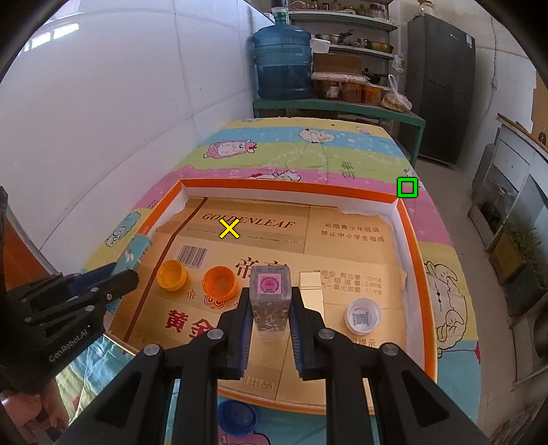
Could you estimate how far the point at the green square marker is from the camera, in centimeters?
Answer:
29.2
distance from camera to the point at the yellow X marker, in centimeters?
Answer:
23.8
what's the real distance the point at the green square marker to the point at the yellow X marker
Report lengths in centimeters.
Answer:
29.0
